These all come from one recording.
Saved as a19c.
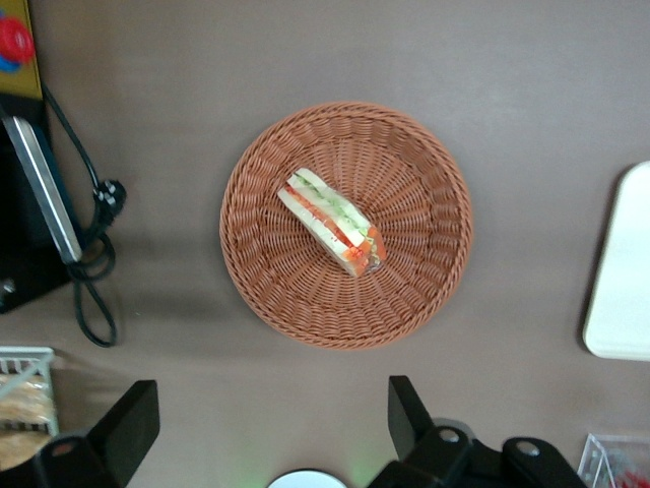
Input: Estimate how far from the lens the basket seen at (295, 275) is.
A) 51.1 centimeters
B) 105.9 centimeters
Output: A)
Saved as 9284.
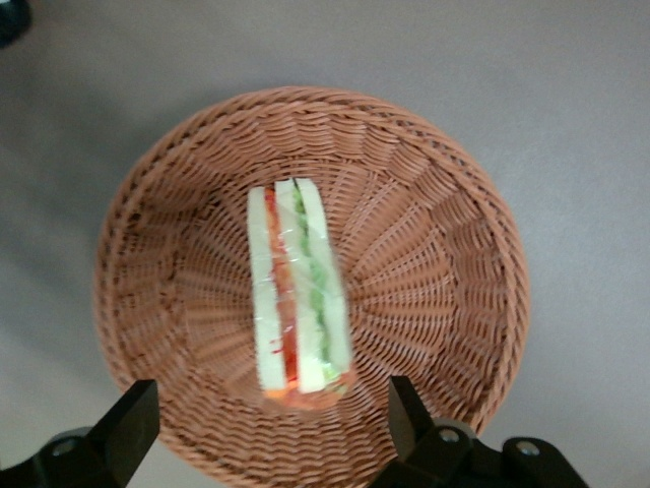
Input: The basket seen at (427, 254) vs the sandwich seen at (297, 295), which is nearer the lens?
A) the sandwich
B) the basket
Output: A)
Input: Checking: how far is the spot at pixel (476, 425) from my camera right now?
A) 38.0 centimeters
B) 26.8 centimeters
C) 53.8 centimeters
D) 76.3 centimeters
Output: B)
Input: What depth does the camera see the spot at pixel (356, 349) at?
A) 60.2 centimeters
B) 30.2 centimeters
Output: B)
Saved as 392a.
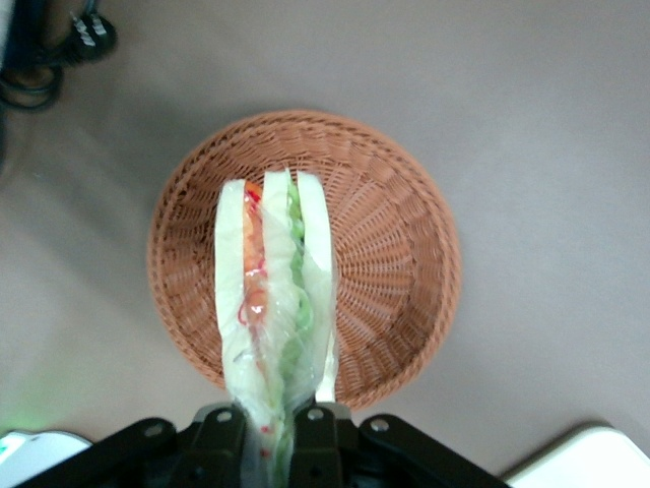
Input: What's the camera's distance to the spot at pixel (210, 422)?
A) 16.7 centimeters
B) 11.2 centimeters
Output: B)
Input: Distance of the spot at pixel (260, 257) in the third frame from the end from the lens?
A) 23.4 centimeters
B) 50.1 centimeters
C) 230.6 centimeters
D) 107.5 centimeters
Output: B)
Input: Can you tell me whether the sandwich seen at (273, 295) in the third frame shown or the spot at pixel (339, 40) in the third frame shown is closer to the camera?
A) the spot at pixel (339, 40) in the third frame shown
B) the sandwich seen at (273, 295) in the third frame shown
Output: B)
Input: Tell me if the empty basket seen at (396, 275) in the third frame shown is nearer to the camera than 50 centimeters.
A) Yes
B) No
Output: A)
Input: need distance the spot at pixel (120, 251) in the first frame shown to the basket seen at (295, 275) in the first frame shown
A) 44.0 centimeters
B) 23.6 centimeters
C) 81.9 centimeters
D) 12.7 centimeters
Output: B)
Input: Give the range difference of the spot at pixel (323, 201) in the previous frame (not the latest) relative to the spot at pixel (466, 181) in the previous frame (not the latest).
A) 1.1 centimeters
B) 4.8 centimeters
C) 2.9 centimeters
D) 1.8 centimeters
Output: B)
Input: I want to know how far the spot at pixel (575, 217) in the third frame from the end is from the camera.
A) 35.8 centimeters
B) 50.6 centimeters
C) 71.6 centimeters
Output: B)
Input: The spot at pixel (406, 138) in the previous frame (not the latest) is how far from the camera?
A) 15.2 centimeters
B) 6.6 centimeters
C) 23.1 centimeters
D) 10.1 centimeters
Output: C)
